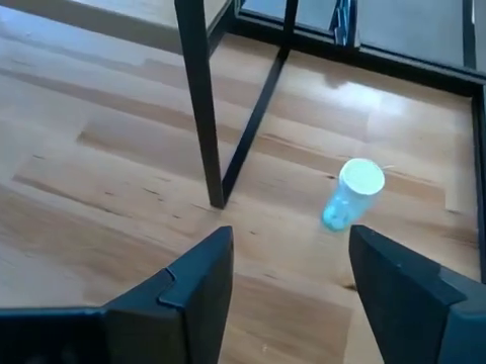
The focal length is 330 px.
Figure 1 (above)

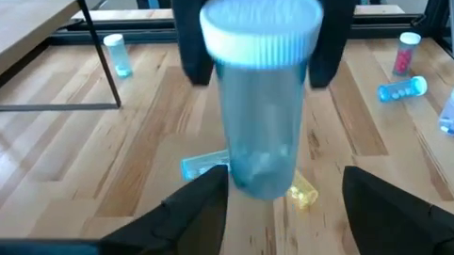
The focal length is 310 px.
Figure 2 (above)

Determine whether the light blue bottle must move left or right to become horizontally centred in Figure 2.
Right
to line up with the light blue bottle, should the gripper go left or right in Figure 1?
Right
